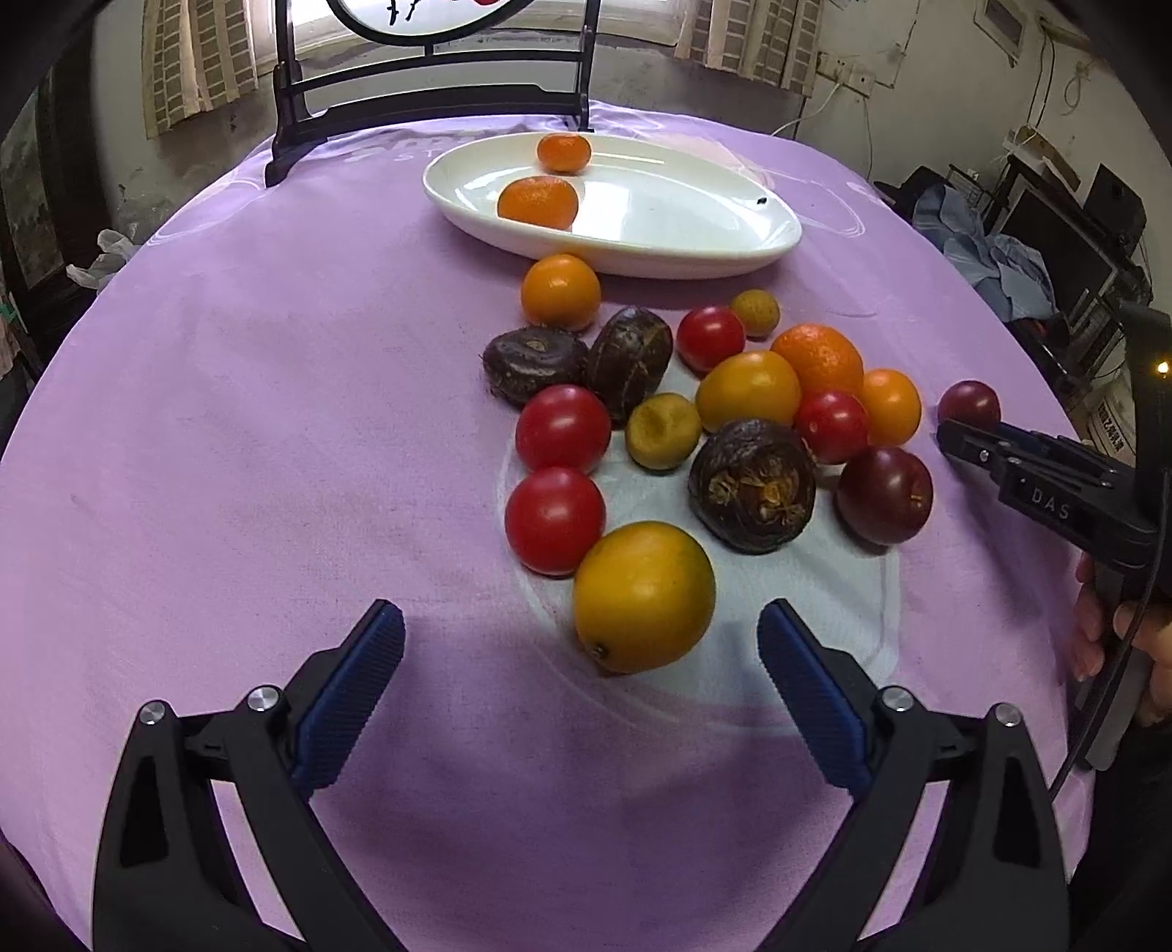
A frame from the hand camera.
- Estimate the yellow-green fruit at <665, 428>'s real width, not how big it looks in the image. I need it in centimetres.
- About 2.4 centimetres.
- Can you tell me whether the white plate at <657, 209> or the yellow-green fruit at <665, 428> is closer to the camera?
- The yellow-green fruit.
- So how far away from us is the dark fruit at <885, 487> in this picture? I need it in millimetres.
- About 130 millimetres.
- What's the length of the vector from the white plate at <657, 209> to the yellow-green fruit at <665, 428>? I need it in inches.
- About 8.8 inches.
